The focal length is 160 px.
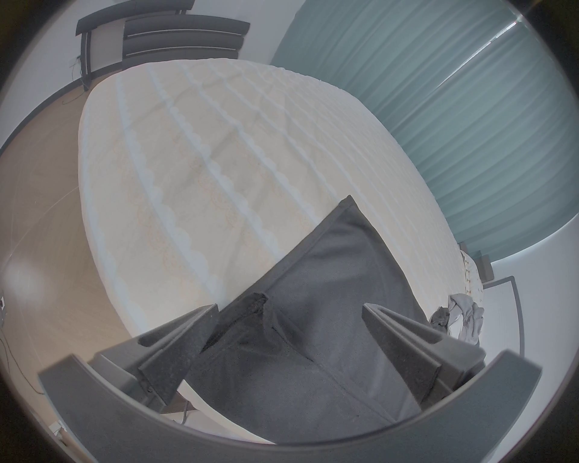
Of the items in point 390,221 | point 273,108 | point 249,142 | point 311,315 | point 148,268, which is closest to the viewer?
point 148,268

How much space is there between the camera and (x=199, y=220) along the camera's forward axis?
0.15m

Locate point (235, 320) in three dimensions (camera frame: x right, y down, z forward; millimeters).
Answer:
(-46, 77, 122)

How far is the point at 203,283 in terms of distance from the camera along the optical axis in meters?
0.13

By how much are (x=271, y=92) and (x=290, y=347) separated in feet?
1.68

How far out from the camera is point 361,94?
1036 mm

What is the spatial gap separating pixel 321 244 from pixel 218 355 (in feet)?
0.55

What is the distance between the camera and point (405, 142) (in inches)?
39.80

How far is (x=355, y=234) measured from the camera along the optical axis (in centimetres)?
23.8

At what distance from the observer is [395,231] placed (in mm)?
329

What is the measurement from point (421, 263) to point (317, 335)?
400 millimetres

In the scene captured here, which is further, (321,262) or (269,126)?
(269,126)

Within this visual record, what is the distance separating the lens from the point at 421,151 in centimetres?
94.5

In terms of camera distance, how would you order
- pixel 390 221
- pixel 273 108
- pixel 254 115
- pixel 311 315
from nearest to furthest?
pixel 311 315 < pixel 254 115 < pixel 273 108 < pixel 390 221

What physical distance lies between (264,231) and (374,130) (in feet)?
2.75

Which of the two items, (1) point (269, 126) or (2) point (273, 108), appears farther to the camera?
(2) point (273, 108)

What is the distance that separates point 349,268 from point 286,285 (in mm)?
102

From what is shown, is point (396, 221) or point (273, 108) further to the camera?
point (396, 221)

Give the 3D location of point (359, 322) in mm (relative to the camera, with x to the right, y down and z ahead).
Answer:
(97, 123, 182)

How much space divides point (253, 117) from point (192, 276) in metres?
0.28

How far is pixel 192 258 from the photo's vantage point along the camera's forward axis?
13.4cm

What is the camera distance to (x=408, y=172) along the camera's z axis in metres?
0.64

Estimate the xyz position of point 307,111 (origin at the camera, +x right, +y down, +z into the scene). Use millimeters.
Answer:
(53, -324, 358)
